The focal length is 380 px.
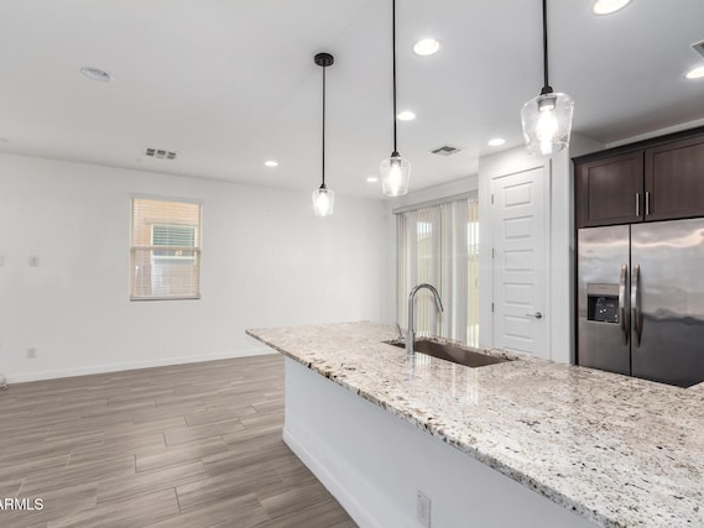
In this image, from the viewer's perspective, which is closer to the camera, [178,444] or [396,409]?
[396,409]

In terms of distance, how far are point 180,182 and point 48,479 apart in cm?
389

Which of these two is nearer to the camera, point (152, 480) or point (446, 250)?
point (152, 480)

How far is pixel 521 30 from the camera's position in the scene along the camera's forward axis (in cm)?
207

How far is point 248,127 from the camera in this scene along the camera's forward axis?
139 inches

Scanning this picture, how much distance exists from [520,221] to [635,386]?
273 cm

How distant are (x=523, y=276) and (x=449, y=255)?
179cm

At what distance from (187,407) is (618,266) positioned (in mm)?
4041

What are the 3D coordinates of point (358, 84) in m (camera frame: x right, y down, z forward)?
(0.04, -1.25, 2.68)

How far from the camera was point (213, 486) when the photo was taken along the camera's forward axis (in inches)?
92.8

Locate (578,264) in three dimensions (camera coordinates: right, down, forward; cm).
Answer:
(205, 0, 348)

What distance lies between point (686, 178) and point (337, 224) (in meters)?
4.65

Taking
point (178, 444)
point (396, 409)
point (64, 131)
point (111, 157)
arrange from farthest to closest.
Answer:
point (111, 157), point (64, 131), point (178, 444), point (396, 409)

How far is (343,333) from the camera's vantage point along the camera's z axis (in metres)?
2.65

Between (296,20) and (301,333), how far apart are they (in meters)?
1.86

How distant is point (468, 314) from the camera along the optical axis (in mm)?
5358

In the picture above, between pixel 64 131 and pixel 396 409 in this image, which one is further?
pixel 64 131

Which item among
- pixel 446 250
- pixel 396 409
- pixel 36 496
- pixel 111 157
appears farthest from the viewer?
pixel 446 250

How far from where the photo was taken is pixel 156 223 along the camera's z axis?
5226 millimetres

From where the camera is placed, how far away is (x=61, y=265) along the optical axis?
462 centimetres

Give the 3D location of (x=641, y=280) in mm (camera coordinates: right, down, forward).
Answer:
(2299, 128, 3060)

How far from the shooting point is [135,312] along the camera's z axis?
506 cm

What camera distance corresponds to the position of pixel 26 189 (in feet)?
14.6
